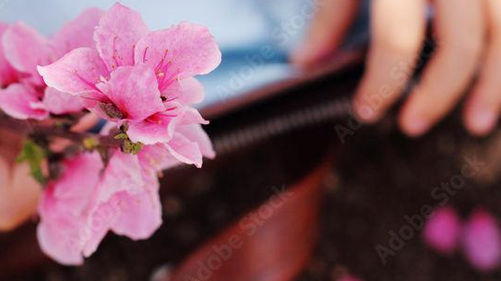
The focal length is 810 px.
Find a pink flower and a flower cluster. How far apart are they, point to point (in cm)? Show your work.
Pink flower: pixel (138, 75), depth ~ 21.3 cm
Flower cluster: pixel (119, 99), depth ~ 21.9 cm
Offset in the image plane ~ 0.9 cm
Depth offset = 21.9 - 21.3 = 0.6 cm
Straight-line distance = sqrt(offset in the image plane**2 + depth offset**2) = sqrt(0.9**2 + 0.6**2) = 1.1 cm
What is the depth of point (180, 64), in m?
0.220
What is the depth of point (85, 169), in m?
0.250
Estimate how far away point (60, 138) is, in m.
0.250
